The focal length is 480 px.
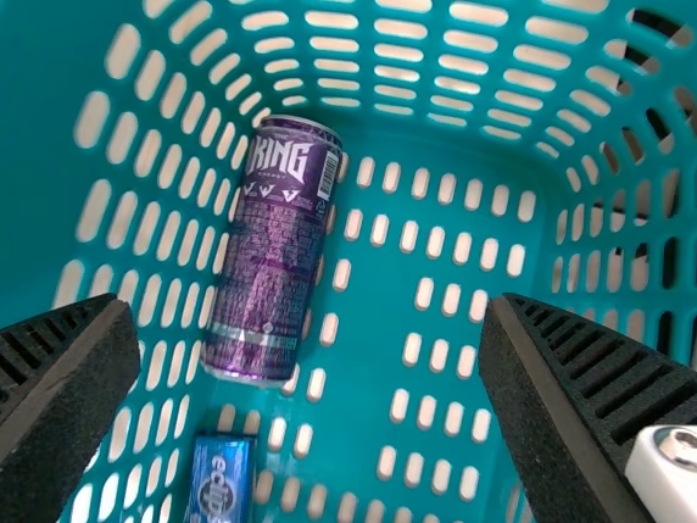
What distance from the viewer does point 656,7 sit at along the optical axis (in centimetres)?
17.7

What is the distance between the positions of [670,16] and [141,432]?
30.1 centimetres

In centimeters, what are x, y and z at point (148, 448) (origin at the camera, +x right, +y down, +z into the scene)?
(-11.0, 10.2, 25.6)

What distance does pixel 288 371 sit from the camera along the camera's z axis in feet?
0.914

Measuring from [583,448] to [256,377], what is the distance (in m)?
0.214

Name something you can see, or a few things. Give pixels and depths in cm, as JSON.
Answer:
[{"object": "purple can", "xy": [269, 250], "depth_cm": 26.8}]

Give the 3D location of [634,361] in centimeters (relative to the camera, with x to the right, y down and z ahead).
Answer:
(5.3, 1.9, 8.8)

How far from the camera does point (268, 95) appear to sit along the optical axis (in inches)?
11.24

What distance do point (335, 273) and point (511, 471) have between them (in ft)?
0.532

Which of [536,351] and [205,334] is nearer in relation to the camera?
[536,351]

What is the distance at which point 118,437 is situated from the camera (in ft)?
0.755

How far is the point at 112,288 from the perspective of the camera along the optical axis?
20.5 cm

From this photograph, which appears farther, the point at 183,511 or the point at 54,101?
the point at 183,511

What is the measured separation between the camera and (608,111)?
9.08 inches

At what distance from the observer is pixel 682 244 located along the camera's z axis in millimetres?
190

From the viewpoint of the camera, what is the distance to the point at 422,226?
31.8 centimetres

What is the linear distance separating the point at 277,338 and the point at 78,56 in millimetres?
165

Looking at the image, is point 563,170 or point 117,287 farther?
point 563,170
